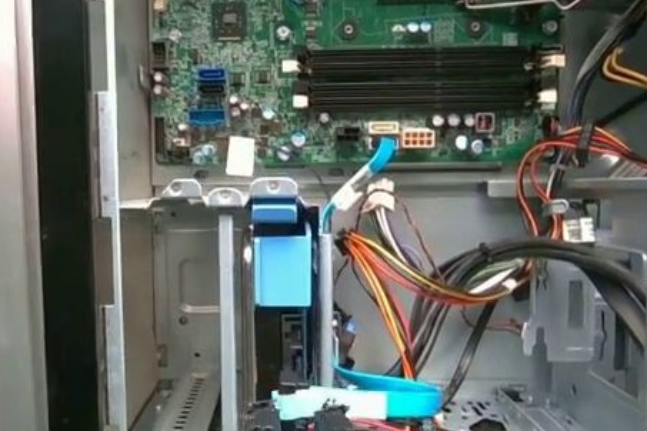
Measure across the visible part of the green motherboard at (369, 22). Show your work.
Actual span ≈ 24.5 cm
Edges: (153, 22), (557, 22)
Apparent span = 557 − 153 = 404 px
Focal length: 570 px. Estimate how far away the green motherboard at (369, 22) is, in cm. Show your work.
Distance = focal length × actual span ÷ apparent span = 570 × 24.5 ÷ 404 = 34.6 cm
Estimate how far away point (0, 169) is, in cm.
37.9
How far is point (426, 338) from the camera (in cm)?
30.6
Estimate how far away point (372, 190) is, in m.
0.339
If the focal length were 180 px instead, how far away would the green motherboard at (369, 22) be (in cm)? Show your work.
Distance = focal length × actual span ÷ apparent span = 180 × 24.5 ÷ 404 = 10.9 cm
